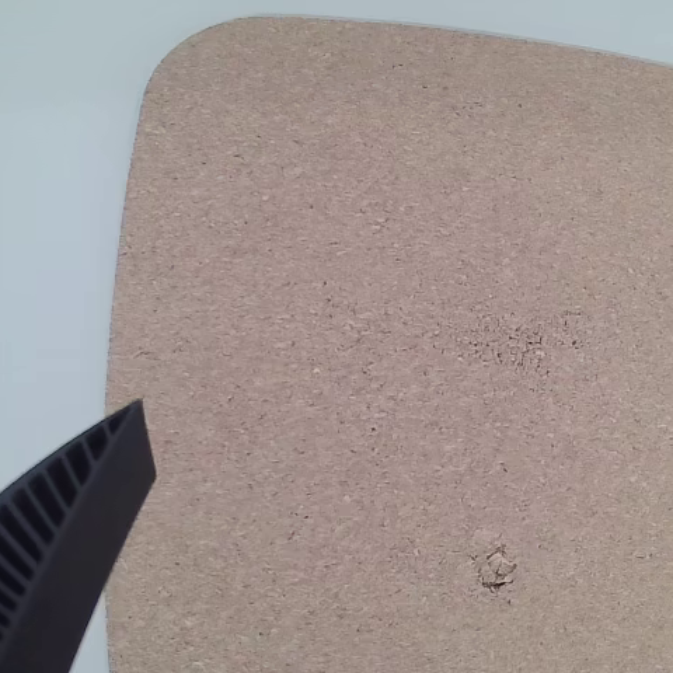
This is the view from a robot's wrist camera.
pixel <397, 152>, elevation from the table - 0.0 in
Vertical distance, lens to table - 9.1 in
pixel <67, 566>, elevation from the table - 5.0 in
